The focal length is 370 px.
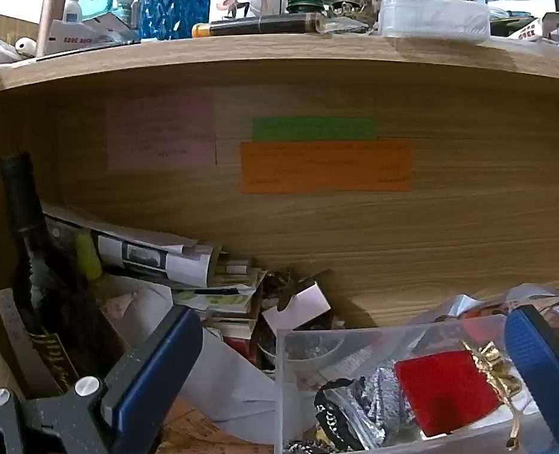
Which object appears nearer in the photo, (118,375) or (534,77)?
(118,375)

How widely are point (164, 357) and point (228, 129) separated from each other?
0.356 m

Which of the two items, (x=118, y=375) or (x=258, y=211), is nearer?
(x=118, y=375)

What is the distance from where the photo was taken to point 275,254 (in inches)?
18.03

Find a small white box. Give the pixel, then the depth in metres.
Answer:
(301, 305), 0.398 metres

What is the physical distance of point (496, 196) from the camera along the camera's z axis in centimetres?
42.1

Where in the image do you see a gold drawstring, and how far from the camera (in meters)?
[490, 359], 0.255 meters

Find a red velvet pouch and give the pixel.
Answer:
(443, 392)

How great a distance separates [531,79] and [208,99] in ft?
1.092

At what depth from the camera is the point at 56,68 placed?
7.62 inches

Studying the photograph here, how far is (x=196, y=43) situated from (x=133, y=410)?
0.185 meters

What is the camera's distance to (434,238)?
1.453 ft

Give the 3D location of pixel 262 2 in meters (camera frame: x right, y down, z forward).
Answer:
(-0.017, -0.145, 0.208)

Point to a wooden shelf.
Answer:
(331, 64)

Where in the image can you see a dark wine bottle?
(39, 273)

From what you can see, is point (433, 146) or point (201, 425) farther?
point (433, 146)

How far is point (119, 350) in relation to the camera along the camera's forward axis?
28.4 centimetres

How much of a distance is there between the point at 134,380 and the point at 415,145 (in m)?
0.406

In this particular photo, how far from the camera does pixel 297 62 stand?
0.671 ft

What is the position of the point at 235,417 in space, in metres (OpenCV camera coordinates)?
(-0.052, 0.190, 0.332)

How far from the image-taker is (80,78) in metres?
0.210

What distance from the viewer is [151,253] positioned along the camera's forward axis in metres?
0.321
